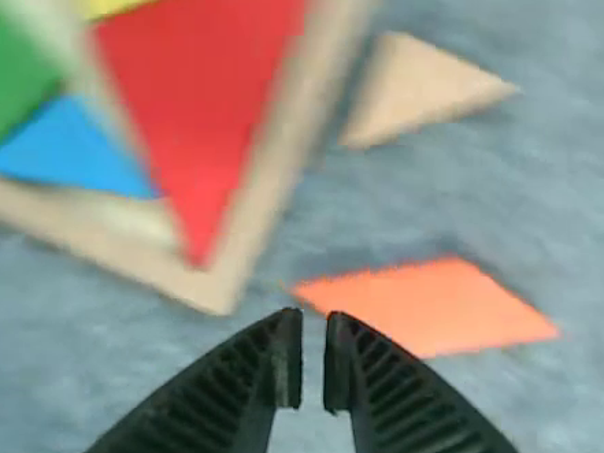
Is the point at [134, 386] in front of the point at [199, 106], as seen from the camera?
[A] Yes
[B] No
[B]

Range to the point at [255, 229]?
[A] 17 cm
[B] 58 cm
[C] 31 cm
[A]

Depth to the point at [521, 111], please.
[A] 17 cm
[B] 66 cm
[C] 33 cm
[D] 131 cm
[A]

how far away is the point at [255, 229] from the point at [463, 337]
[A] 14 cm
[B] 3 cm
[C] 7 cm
[C]

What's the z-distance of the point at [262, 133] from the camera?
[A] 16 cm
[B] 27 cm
[A]

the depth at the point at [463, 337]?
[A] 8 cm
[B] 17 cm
[B]

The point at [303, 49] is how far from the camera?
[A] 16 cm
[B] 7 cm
[A]

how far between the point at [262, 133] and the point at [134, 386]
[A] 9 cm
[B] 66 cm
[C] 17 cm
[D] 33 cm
[A]

